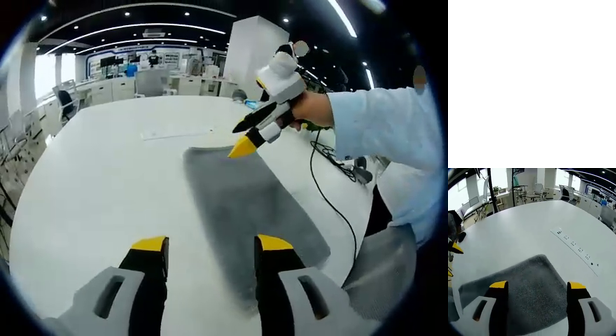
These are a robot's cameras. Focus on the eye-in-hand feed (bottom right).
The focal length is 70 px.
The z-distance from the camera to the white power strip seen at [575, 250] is 25.0 centimetres.
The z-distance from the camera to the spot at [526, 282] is 17.9 centimetres.
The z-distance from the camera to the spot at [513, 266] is 21.3 centimetres.
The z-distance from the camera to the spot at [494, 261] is 23.5 centimetres.
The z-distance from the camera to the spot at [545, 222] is 36.7 centimetres.
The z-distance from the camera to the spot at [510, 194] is 158.6 centimetres.
